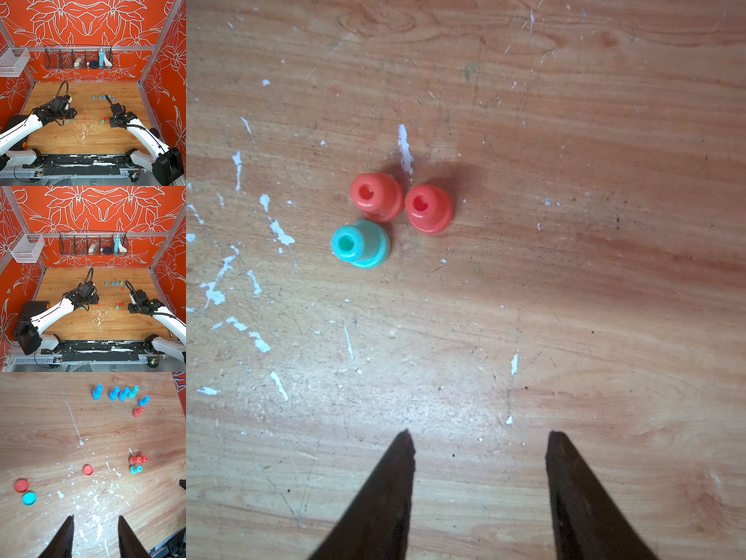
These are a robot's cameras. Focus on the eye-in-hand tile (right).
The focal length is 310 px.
The gripper's remaining advance to be level with the red cone-shaped plastic stamp at <376, 196> is 93 mm.
Relative to where the jaws point in the wrist view, the red cone-shaped plastic stamp at <376, 196> is 49 mm up.
The distance between the lens and the teal stamp at <360, 244> is 160 mm.
Taken left-right from the claw, the teal stamp at <360, 244> is located 63 mm to the left.
Relative to the gripper, the red cone-shaped plastic stamp at <376, 196> is on the left.
